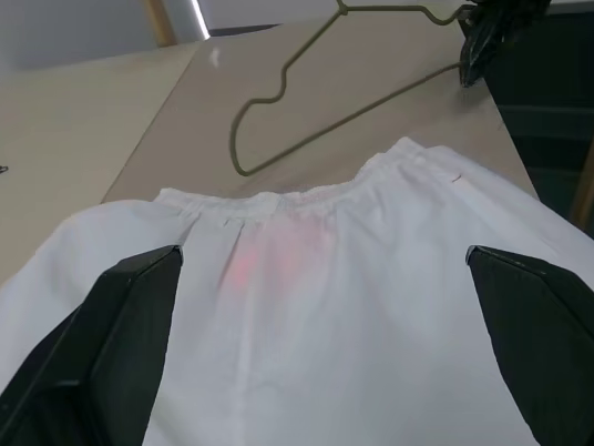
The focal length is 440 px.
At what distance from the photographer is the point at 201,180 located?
1.421ft

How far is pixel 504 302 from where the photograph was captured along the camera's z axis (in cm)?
9.1

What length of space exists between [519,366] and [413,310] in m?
0.18

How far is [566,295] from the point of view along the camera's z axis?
7.5 cm

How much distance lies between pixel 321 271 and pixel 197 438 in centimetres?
12.8

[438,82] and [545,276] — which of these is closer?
[545,276]

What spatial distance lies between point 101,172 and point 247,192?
0.19 meters

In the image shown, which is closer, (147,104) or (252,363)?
(252,363)

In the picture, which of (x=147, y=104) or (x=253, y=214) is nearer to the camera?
(x=253, y=214)

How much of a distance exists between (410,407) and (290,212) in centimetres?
17.8

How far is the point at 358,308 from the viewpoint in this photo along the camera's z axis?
267mm

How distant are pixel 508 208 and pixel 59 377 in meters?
0.29

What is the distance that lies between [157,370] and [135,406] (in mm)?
13

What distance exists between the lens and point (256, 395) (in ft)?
0.77

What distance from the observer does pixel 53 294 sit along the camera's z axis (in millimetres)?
335

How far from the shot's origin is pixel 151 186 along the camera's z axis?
1.449 ft

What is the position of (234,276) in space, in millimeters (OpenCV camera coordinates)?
(-44, 38, 308)

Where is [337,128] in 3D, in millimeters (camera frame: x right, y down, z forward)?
(40, -96, 451)

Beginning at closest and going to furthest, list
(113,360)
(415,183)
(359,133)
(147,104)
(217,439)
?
1. (113,360)
2. (217,439)
3. (415,183)
4. (359,133)
5. (147,104)

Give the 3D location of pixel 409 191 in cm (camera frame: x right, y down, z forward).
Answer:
(8.2, -2.3, 32.6)

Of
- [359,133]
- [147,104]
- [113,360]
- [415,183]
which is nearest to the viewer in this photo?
[113,360]

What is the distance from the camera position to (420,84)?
47.9 centimetres

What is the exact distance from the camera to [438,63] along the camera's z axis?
0.51 meters
